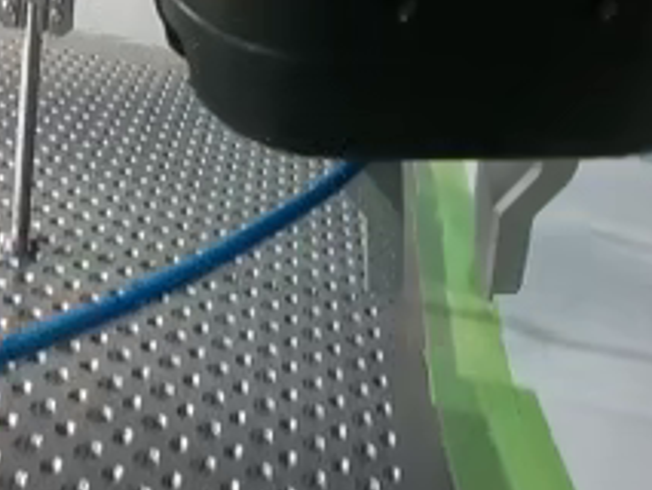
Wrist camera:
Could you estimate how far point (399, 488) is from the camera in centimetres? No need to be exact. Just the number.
34
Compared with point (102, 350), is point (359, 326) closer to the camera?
Nope
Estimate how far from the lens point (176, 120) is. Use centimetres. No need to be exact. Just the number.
65
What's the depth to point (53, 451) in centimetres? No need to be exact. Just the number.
33
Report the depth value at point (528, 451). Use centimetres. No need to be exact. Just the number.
38
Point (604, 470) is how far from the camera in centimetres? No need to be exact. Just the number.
38
